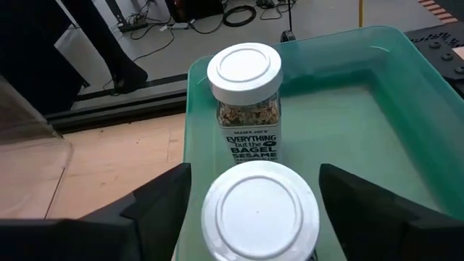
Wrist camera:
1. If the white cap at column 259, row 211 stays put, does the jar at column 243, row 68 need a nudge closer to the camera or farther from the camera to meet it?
closer
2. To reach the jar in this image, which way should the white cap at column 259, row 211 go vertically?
up
